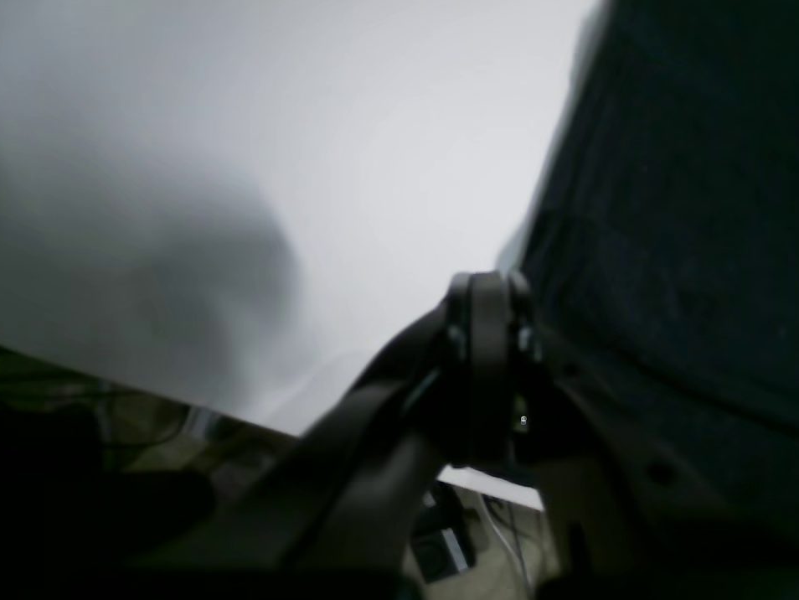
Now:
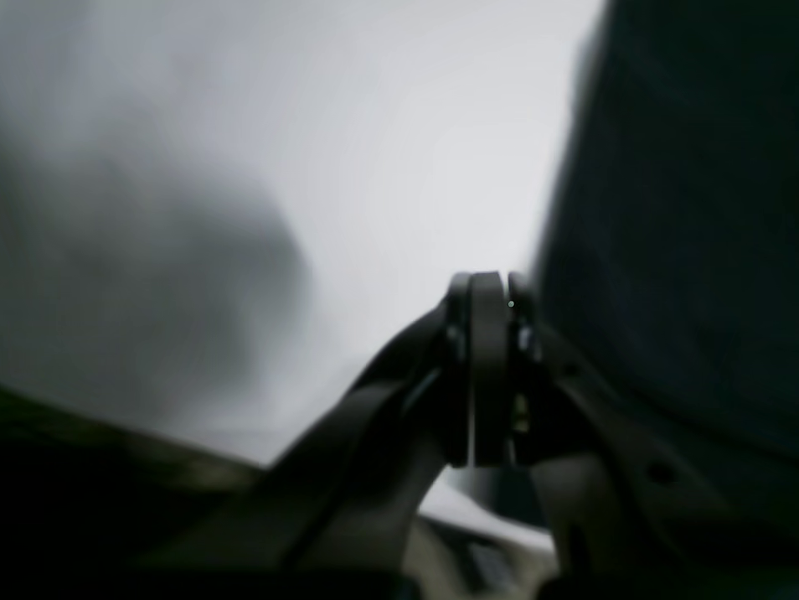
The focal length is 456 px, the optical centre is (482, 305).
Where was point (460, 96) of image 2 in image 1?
[462, 63]
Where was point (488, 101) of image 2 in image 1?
[491, 70]
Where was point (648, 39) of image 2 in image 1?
[652, 15]
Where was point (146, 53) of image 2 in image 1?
out of view
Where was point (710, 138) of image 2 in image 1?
[711, 116]
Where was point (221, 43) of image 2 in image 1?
out of view
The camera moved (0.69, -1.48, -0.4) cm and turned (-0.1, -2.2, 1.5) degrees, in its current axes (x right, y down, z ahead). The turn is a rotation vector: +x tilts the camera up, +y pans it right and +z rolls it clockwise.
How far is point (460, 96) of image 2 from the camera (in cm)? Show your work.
In image 1: (462, 63)
Lens distortion: small
Corrected for the turn = (462, 63) rotated by (0.1, 2.2, -1.5) degrees = (473, 63)
Disparity in y = 63 - 96 = -33 px
Pixels from centre = 63 - 305 = -242 px
Depth = (focal length * move down - pixels from centre * move ahead) / disparity = (456 * (-1.48) - (-242) * (-0.4)) / (-33) = (-674.88 - 96.8) / (-33) = -771.68 / (-33) = 23.4 cm
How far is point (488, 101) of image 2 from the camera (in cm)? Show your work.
In image 1: (491, 70)
Lens distortion: small
Corrected for the turn = (491, 70) rotated by (0.1, 2.2, -1.5) degrees = (502, 68)
Disparity in y = 68 - 101 = -33 px
Pixels from centre = 68 - 305 = -237 px
Depth = (focal length * move down - pixels from centre * move ahead) / disparity = (456 * (-1.48) - (-237) * (-0.4)) / (-33) = (-674.88 - 94.8) / (-33) = -769.68 / (-33) = 23.3 cm
